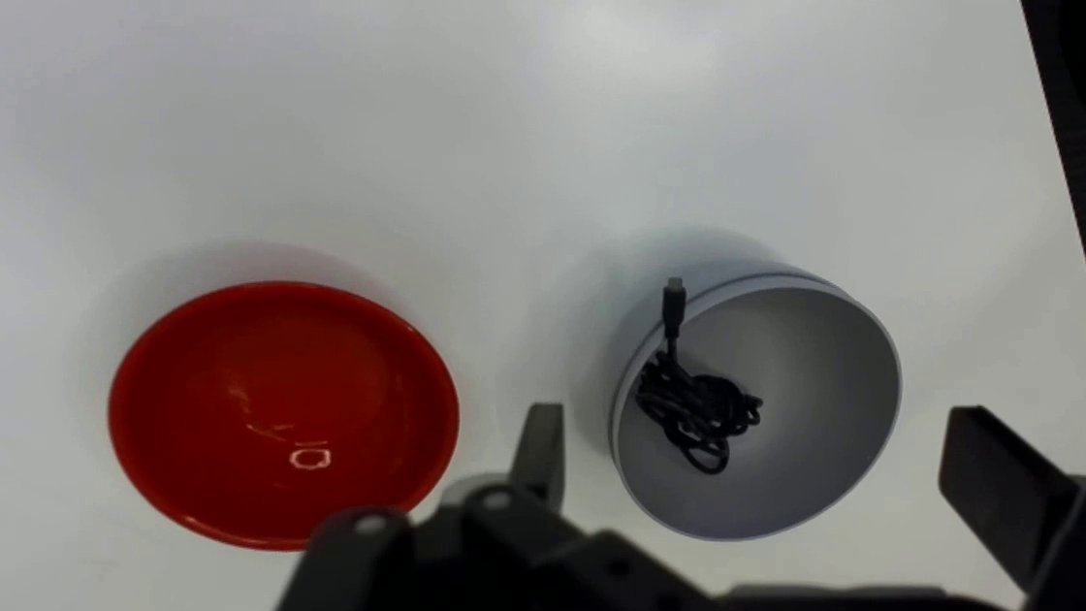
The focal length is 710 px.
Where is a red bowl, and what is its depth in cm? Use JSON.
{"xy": [281, 417], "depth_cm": 41.0}
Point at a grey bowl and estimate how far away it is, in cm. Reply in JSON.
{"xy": [824, 417], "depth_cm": 46.0}
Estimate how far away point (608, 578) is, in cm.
8.9
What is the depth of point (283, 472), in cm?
41.3
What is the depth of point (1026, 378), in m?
0.560
